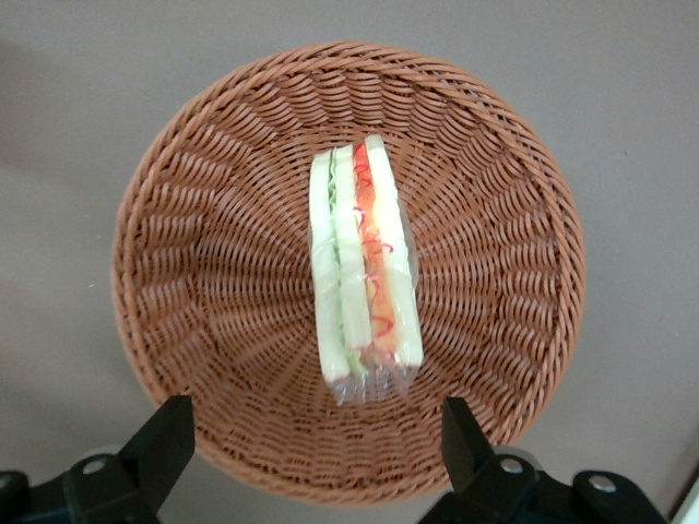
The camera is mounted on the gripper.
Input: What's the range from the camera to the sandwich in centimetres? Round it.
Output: It's about 21 centimeters away.
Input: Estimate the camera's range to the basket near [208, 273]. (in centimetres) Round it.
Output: Close to 31 centimeters.
